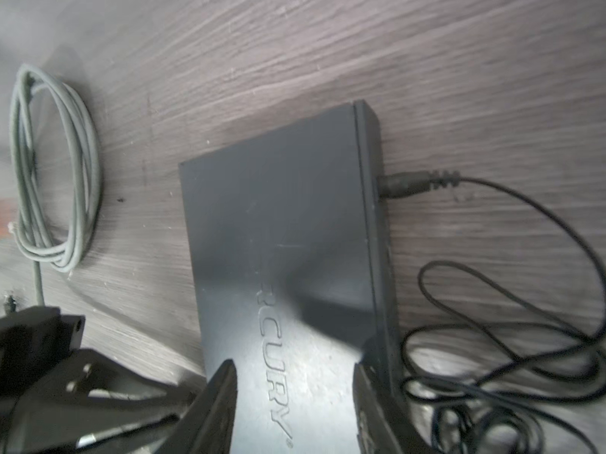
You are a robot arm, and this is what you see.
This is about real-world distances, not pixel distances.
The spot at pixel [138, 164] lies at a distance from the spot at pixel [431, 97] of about 20.5 cm.
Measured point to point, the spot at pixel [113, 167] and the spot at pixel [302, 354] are 22.1 cm apart.
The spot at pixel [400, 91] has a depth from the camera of 10.6 cm.
